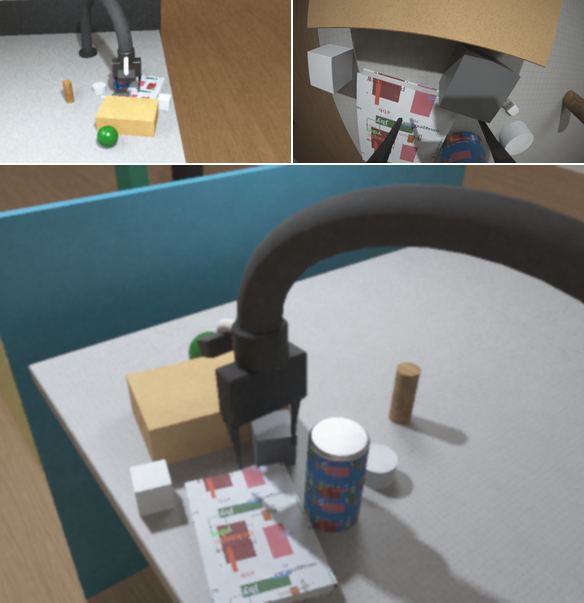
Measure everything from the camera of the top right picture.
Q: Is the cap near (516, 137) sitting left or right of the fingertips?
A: right
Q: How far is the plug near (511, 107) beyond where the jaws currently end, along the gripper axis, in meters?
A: about 0.037 meters
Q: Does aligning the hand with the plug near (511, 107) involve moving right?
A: yep
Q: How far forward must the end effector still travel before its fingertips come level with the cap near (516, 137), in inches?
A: about 0.7 inches
